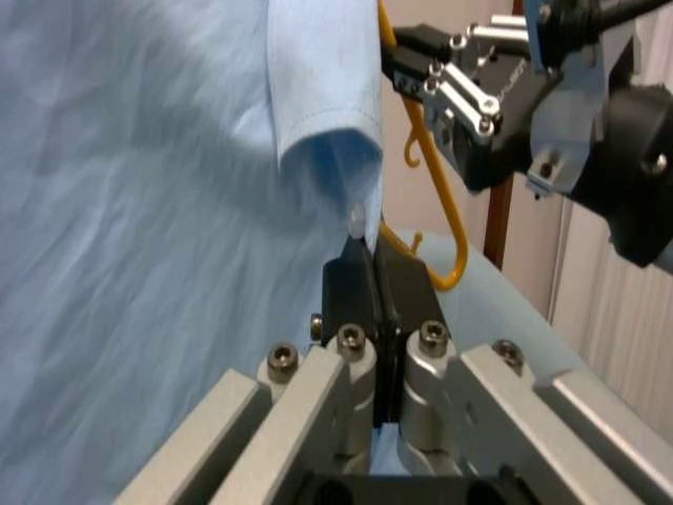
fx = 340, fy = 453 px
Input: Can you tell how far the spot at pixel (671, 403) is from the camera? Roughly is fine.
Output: 83 cm.
